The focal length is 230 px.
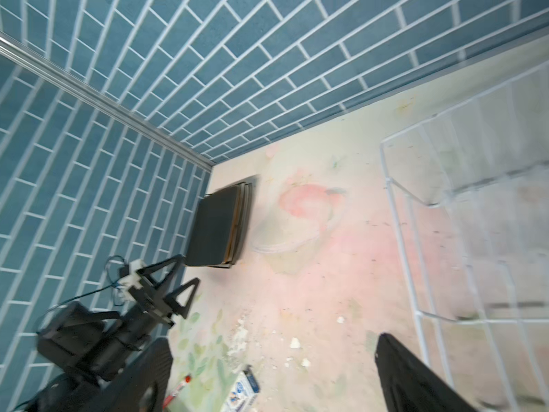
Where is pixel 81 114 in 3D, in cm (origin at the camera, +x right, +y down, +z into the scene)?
(-54.8, -24.2, 65.7)

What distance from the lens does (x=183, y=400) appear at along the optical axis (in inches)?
22.14

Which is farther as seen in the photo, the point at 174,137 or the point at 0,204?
the point at 174,137

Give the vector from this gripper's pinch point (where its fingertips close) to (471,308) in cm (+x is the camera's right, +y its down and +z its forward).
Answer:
(24.4, 6.3, 19.3)

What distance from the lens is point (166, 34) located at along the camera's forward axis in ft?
1.55

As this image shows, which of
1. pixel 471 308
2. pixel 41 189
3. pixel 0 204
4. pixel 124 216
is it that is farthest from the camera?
pixel 124 216

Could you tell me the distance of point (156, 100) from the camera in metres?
0.66

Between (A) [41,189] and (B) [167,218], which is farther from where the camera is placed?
(B) [167,218]

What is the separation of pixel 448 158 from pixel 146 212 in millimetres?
793

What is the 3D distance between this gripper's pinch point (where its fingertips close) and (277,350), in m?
0.40

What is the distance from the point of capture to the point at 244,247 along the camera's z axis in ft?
1.99

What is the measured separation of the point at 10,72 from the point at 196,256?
0.61 meters

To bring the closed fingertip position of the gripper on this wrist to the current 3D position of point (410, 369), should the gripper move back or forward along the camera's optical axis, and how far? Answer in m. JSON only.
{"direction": "back", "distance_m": 0.021}

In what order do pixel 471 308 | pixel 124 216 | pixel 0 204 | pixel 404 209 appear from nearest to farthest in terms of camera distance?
pixel 471 308, pixel 404 209, pixel 0 204, pixel 124 216

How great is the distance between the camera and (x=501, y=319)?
26.1cm

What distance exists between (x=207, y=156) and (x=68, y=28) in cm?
46.3

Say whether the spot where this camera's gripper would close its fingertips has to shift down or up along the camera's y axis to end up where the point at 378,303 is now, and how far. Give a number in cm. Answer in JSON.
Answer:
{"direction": "down", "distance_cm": 8.6}

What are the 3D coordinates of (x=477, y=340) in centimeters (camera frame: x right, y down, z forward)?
(23.8, 14.7, 27.1)

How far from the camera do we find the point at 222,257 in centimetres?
56.7

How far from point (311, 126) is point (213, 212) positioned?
1.149 ft

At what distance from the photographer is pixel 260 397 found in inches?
16.72

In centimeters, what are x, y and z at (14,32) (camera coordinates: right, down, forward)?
(-59.7, -37.2, 54.0)

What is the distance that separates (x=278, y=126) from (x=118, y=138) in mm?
498

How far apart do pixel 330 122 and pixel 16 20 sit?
71.5 centimetres

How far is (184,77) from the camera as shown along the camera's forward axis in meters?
0.56

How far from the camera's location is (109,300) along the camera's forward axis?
0.65 m

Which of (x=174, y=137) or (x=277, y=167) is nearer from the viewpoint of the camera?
(x=277, y=167)
